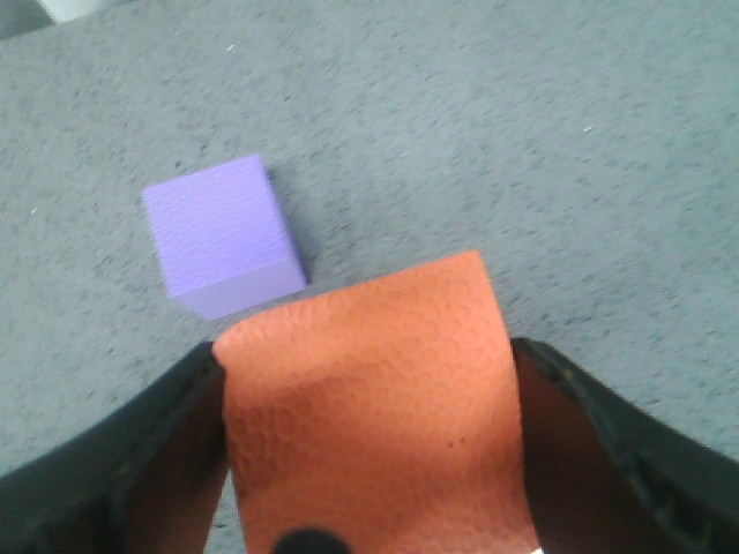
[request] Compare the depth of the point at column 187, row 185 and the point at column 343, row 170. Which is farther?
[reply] The point at column 343, row 170.
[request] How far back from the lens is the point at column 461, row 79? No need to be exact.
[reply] Roughly 36 centimeters.
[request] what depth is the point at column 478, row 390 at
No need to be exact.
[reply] Roughly 11 centimeters.
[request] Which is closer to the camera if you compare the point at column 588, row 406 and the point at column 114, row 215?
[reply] The point at column 588, row 406.
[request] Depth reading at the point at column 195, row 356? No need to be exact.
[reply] Roughly 11 centimeters.
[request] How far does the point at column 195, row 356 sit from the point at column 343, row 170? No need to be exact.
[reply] Roughly 25 centimeters.
